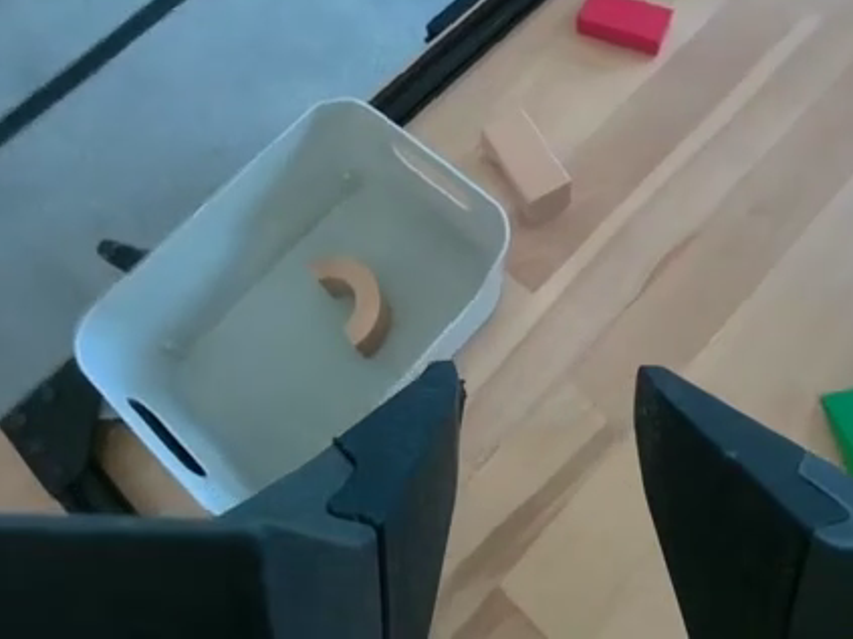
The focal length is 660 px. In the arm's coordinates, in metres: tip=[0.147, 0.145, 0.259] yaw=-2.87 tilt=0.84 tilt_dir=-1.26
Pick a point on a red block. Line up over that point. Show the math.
Red block: pixel (620, 21)
Where the gripper would land: (535, 555)
Gap right in the image: about 0.070 m
Gap up in the image: about 0.337 m
Image right, in the arm's axes = (cos(yaw), sin(yaw)) = (cos(-2.87), sin(-2.87)) = (-0.963, -0.268)
Image up, in the arm's axes = (-sin(yaw), cos(yaw)) = (0.268, -0.963)
Move = gap right * image right + gap up * image up = 0.070 * (-0.963, -0.268) + 0.337 * (0.268, -0.963) = (0.023, -0.343) m
Target = tip + move = (0.147, 0.145) + (0.023, -0.343) = (0.170, -0.198) m
Length of the move = sqrt(0.023^2 + (-0.343)^2) = 0.344 m
Already lined up (within 0.02 m)? 0.344 >= 0.02, so no
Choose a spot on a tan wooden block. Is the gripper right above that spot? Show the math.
Tan wooden block: pixel (517, 148)
Where the gripper would land: (535, 555)
Gap right in the image: about -0.004 m
Gap up in the image: about 0.227 m
Image right, in the arm's axes = (cos(yaw), sin(yaw)) = (cos(-2.87), sin(-2.87)) = (-0.963, -0.268)
Image up, in the arm's axes = (-sin(yaw), cos(yaw)) = (0.268, -0.963)
Move = gap right * image right + gap up * image up = -0.004 * (-0.963, -0.268) + 0.227 * (0.268, -0.963) = (0.065, -0.218) m
Target = tip + move = (0.147, 0.145) + (0.065, -0.218) = (0.212, -0.073) m
Length of the move = sqrt(0.065^2 + (-0.218)^2) = 0.227 m
Lined up (within 0.02 m)? 0.227 >= 0.02, so no
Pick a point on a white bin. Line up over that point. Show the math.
White bin: pixel (222, 363)
Where the gripper would land: (535, 555)
Gap right in the image: about -0.183 m
Gap up in the image: about 0.107 m
Image right, in the arm's axes = (cos(yaw), sin(yaw)) = (cos(-2.87), sin(-2.87)) = (-0.963, -0.268)
Image up, in the arm's axes = (-sin(yaw), cos(yaw)) = (0.268, -0.963)
Move = gap right * image right + gap up * image up = -0.183 * (-0.963, -0.268) + 0.107 * (0.268, -0.963) = (0.205, -0.054) m
Target = tip + move = (0.147, 0.145) + (0.205, -0.054) = (0.352, 0.091) m
Length of the move = sqrt(0.205^2 + (-0.054)^2) = 0.212 m
Already lined up (within 0.02 m)? 0.212 >= 0.02, so no
